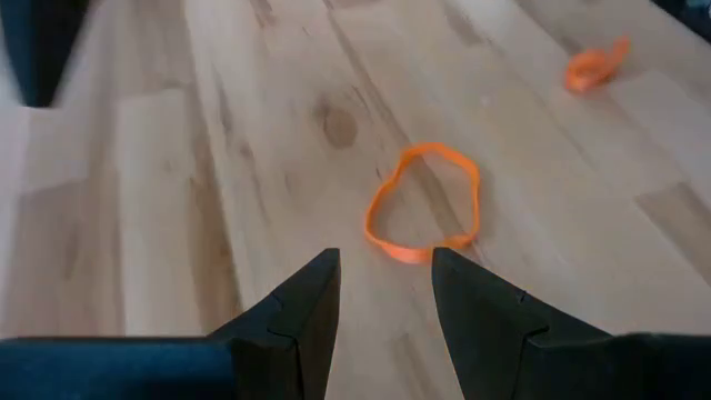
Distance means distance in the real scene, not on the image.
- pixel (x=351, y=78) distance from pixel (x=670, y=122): 17.7 centimetres.
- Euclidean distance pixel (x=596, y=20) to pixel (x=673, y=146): 11.0 centimetres.
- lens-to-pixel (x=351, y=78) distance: 20.8 centimetres.
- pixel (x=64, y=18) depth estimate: 11.0 centimetres.
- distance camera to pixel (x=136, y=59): 21.4 centimetres.
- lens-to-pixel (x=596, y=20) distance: 24.2 centimetres.
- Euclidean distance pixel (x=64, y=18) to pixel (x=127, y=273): 9.3 centimetres.
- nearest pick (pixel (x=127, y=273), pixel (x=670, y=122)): Pixel (x=127, y=273).
